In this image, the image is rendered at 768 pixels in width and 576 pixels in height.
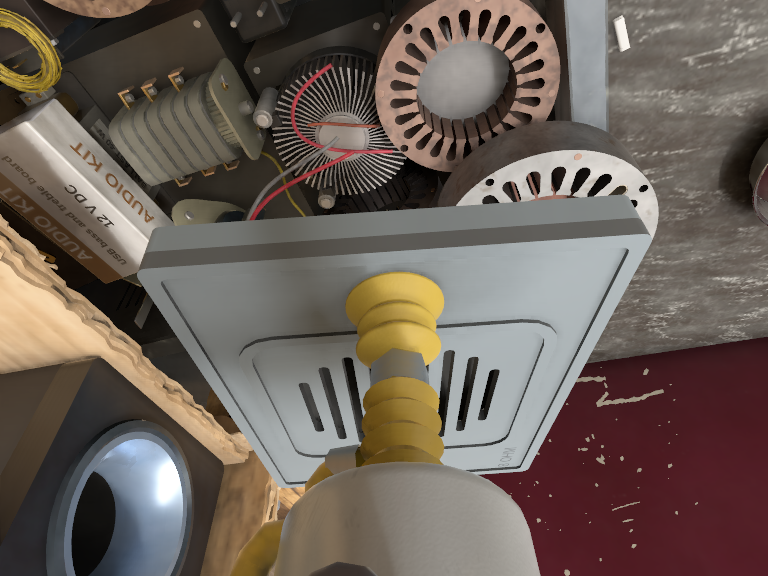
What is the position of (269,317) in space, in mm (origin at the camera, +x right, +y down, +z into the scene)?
(-30, 8, 126)

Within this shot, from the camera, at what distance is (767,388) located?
24.89 inches

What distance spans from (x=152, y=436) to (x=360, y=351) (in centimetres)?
22.4

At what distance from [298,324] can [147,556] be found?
0.234m

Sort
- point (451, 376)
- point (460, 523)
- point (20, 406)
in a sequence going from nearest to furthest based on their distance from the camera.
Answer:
point (460, 523) < point (451, 376) < point (20, 406)

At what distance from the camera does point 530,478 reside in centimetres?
63.5

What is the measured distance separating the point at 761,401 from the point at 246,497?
0.647 metres

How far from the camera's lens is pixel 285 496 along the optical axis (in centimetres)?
44.0

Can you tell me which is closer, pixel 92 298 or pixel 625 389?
pixel 92 298

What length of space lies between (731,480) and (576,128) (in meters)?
0.530

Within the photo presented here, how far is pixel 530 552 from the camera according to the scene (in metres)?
0.068

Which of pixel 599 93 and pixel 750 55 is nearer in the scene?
pixel 599 93

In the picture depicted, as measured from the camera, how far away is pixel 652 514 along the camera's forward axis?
0.571 m

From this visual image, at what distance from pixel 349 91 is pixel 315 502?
30.7 centimetres

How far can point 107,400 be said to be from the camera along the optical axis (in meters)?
0.256

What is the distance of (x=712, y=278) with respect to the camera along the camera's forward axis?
1.954 ft

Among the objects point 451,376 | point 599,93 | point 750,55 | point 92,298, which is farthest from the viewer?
point 92,298

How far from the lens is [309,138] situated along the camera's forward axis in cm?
32.5

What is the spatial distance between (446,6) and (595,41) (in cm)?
7.8

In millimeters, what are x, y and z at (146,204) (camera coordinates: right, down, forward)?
(-169, -59, 346)

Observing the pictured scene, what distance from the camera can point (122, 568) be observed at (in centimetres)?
26.9

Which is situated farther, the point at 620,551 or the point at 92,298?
the point at 620,551

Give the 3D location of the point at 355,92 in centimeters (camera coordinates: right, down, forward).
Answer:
(-1.8, -12.2, 30.3)
